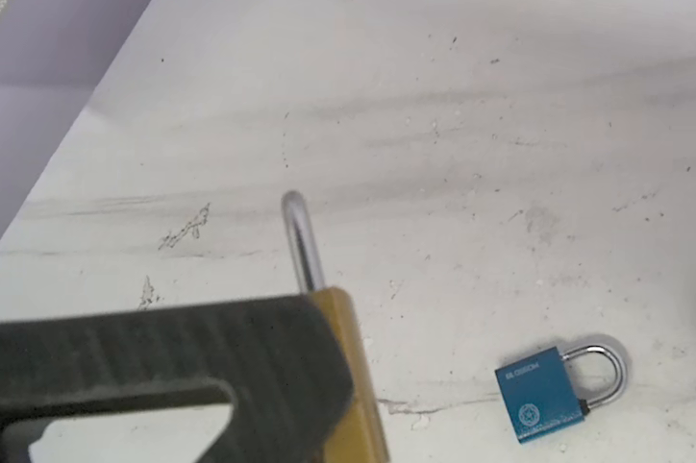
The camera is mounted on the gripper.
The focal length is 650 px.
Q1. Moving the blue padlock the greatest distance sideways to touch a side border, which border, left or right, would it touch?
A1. left

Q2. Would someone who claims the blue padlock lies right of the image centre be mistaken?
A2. no

